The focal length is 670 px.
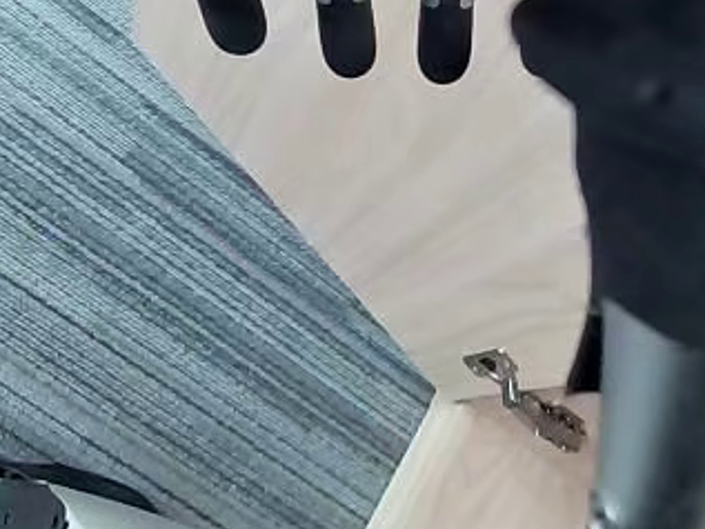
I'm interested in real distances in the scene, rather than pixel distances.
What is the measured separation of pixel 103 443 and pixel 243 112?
287 millimetres

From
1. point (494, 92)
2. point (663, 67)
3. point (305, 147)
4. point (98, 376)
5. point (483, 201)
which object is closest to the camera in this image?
point (663, 67)

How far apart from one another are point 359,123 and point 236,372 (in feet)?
0.96

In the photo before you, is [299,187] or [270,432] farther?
[270,432]

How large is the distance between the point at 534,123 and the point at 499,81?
0.03m

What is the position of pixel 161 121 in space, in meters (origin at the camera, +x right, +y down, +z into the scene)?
(-0.180, -0.139, 0.658)

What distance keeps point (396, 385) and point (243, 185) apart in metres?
0.25

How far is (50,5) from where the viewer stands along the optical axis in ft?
2.13

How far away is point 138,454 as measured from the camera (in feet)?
1.93

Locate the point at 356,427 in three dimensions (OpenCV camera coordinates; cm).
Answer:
(0.7, 14.9, 64.9)

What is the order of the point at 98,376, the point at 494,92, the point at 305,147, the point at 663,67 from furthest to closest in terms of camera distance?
1. the point at 98,376
2. the point at 305,147
3. the point at 494,92
4. the point at 663,67

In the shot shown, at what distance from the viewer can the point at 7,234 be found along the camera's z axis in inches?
23.41

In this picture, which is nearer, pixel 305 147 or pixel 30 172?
pixel 305 147

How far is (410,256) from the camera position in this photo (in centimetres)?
49.0

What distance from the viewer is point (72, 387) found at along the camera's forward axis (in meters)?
0.59

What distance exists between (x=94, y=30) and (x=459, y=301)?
0.45m

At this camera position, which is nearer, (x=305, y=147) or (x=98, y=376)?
(x=305, y=147)

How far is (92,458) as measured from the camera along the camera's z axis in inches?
22.79

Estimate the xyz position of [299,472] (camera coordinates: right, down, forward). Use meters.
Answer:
(-0.043, 0.180, 0.625)

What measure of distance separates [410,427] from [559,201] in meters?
0.38

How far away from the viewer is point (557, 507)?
602 millimetres

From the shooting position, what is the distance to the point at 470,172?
0.37 m

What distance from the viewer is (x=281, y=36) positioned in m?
0.42
